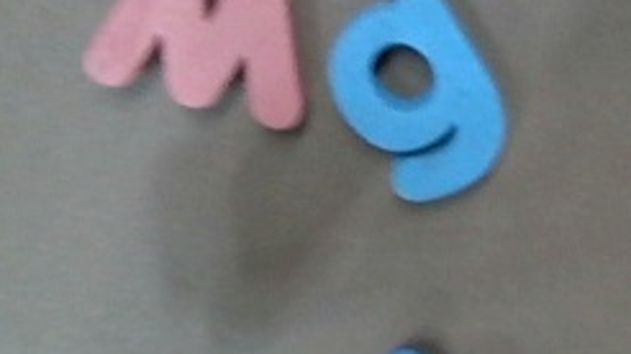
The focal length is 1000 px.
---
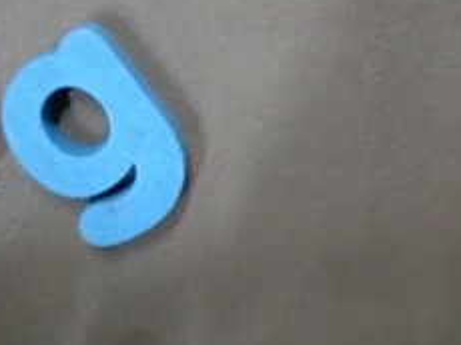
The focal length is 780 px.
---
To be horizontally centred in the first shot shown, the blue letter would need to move left.
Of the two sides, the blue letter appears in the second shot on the left.
